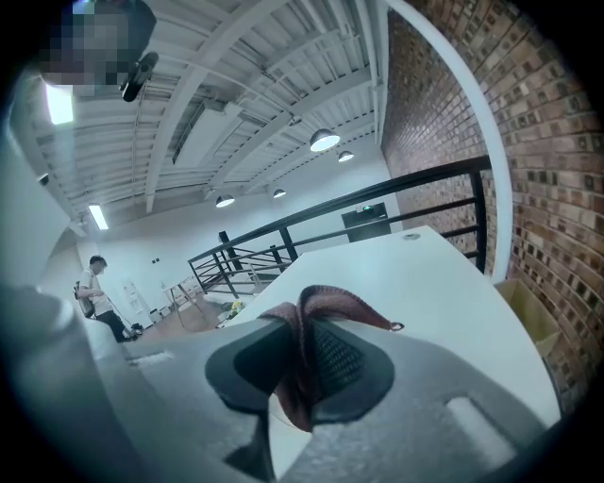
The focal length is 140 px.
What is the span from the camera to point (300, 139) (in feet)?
11.679

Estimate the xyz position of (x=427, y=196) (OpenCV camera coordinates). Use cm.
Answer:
(190.6, -71.8, 172.1)

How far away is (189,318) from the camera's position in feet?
7.308

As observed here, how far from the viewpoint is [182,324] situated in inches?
81.27

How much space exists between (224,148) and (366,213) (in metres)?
5.362

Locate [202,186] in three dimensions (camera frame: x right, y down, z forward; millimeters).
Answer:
(-3198, -1807, 3778)

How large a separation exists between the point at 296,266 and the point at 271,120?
124.99 inches

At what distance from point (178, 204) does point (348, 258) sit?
16.719 feet

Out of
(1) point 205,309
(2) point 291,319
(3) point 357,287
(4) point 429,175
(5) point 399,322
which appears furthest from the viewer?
(1) point 205,309

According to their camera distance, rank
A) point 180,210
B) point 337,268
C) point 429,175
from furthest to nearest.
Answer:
point 180,210 → point 429,175 → point 337,268

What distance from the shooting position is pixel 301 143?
384.0 centimetres

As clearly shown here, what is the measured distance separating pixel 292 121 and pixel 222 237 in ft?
10.439

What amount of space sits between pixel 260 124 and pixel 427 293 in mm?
3442

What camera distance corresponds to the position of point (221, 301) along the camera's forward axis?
7.682 feet

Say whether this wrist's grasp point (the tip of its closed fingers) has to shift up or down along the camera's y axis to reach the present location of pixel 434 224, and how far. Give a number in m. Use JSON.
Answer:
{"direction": "up", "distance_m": 0.335}

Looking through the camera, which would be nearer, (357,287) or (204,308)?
(357,287)

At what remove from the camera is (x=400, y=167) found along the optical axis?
2.711m

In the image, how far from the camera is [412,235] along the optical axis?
449mm

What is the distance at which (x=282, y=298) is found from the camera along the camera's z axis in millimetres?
397

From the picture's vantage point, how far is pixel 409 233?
477 mm

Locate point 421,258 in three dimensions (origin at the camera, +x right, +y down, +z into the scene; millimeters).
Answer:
(305, 38, 308)

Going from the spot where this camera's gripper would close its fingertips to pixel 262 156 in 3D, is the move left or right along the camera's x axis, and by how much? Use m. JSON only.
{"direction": "left", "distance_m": 1.209}

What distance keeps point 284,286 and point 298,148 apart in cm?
477.9

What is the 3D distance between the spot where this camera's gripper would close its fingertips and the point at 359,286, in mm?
259

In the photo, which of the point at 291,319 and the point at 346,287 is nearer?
the point at 291,319

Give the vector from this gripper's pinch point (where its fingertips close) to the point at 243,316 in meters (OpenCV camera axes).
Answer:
(-0.167, 0.158, 0.260)
